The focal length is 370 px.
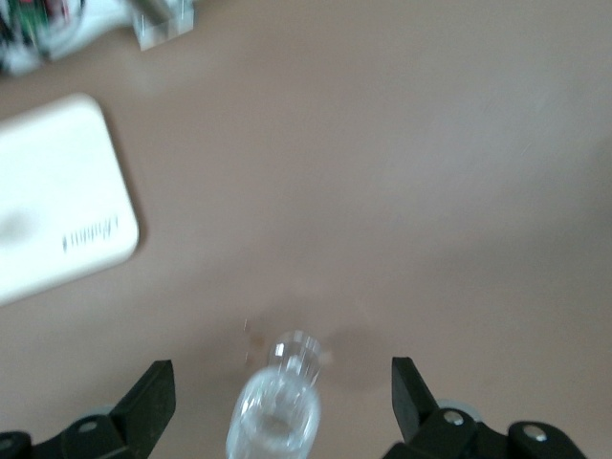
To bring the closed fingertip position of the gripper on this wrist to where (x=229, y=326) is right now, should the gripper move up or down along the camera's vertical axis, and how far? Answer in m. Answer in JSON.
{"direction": "down", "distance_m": 0.068}

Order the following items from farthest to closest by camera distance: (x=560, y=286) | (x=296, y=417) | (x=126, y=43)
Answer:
(x=126, y=43), (x=560, y=286), (x=296, y=417)

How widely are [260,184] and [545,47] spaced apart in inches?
15.54

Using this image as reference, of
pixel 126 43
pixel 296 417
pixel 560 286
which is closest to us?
pixel 296 417

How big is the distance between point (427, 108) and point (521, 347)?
32.2 centimetres

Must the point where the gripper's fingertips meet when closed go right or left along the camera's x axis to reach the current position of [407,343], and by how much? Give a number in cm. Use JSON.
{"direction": "right", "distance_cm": 13.8}

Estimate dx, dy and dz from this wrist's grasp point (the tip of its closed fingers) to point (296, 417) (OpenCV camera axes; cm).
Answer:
(0.0, 11.3, 17.8)

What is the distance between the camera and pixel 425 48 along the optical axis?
468 mm

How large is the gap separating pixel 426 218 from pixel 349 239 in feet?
0.332

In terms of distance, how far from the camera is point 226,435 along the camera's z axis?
1.613 feet

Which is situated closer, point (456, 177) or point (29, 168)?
point (456, 177)

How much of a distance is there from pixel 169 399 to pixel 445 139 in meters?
0.433

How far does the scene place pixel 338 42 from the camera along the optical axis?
1.570ft

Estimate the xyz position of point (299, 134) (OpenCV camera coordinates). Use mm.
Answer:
(-11, -126, 483)

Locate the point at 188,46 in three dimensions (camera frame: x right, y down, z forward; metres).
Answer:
(-0.162, -0.250, 0.497)

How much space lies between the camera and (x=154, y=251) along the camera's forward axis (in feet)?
1.654

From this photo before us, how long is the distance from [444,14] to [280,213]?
0.328 metres

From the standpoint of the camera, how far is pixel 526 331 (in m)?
0.456

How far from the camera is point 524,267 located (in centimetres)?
45.6

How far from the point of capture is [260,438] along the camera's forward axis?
0.322 metres

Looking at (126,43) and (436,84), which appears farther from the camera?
(126,43)

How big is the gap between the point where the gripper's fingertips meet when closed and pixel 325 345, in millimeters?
330

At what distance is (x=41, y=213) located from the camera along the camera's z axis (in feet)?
1.680

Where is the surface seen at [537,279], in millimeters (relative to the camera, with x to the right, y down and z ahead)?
(284, 60, 455)

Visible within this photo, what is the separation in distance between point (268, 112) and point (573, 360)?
495 mm

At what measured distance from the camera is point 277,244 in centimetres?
48.7
